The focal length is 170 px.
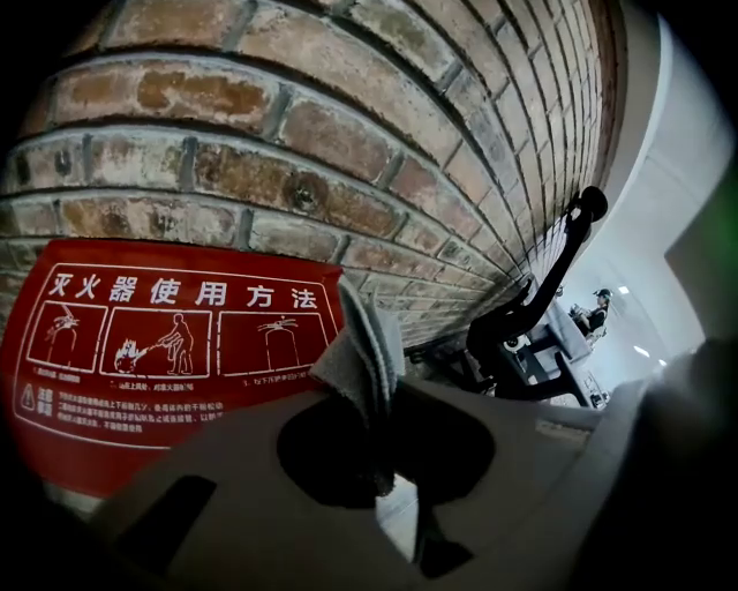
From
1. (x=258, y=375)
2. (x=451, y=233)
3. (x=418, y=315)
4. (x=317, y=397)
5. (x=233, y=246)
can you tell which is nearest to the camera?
(x=317, y=397)

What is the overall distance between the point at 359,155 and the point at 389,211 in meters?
0.080

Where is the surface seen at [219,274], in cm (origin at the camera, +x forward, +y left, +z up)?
(11.9, 12.9, 1.6)

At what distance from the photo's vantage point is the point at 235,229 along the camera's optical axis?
14.5 cm

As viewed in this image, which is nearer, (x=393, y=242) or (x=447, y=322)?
(x=393, y=242)

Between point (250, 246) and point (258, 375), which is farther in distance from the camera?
point (250, 246)

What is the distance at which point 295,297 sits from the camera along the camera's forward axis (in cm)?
15.3

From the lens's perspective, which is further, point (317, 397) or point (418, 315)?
point (418, 315)

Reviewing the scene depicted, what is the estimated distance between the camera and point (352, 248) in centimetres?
23.3

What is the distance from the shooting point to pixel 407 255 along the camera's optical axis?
0.293 meters

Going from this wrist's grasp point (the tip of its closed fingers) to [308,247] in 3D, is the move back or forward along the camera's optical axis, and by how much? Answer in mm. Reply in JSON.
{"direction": "forward", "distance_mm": 93}

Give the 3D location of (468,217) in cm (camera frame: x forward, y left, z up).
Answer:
(27.6, -17.2, 13.6)

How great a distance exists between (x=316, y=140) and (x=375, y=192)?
8.3cm

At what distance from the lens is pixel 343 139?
0.413ft

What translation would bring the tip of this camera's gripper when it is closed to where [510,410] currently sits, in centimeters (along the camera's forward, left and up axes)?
(-6.3, -4.2, 1.0)

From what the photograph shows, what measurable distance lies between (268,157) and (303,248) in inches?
4.23

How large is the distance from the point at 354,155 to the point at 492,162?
0.218 metres

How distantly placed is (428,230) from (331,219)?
0.514 feet

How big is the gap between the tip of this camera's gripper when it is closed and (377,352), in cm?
4.3

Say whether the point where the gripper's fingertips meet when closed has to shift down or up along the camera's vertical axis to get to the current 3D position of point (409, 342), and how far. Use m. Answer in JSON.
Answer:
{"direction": "down", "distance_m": 0.176}

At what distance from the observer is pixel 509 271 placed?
64.5 cm

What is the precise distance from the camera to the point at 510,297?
3.700ft

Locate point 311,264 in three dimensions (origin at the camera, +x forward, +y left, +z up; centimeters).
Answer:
(19.3, 7.0, 3.2)

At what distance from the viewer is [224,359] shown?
3.48 inches

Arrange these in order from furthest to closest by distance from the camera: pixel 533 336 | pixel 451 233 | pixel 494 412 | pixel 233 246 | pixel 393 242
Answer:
pixel 533 336
pixel 451 233
pixel 393 242
pixel 233 246
pixel 494 412

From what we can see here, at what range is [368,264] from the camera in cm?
27.2

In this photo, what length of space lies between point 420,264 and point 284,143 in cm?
28.5
